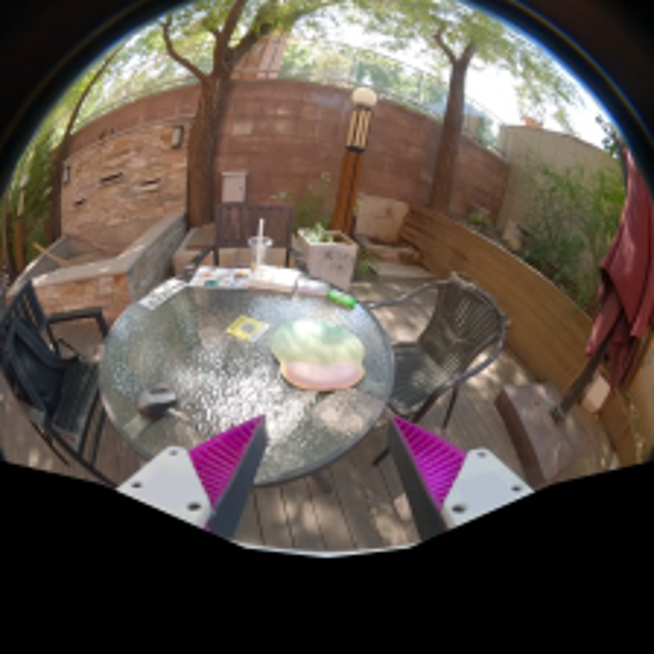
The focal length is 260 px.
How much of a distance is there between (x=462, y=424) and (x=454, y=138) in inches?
144.59

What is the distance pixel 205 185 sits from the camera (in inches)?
104.60

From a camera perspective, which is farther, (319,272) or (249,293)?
(319,272)

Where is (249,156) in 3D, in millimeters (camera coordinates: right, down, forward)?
(-1055, -2306, 2779)

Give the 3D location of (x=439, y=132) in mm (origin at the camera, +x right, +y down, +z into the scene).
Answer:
(1872, -3235, 2999)

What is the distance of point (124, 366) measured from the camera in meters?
0.445

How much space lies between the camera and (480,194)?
151.58 inches

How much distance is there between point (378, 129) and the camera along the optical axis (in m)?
2.885

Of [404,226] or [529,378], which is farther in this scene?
[404,226]

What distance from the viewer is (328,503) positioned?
0.904 m

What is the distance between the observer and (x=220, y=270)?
0.873 m

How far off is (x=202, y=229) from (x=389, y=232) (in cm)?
277.2

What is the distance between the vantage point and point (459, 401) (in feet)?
4.964

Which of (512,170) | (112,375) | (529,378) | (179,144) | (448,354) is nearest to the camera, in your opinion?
(112,375)

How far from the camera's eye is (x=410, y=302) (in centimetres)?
254.6

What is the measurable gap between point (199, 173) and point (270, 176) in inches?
39.25

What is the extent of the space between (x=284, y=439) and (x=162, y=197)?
357.1cm

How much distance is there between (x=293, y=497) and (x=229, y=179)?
11.328 feet

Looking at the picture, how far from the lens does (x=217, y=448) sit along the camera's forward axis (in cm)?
10.9

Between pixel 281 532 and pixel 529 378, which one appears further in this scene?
pixel 529 378

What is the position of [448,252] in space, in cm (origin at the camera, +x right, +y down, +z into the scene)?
(154.7, -94.5, 292.6)

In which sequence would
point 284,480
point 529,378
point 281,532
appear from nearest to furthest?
point 284,480, point 281,532, point 529,378

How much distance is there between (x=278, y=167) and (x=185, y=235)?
1559 millimetres
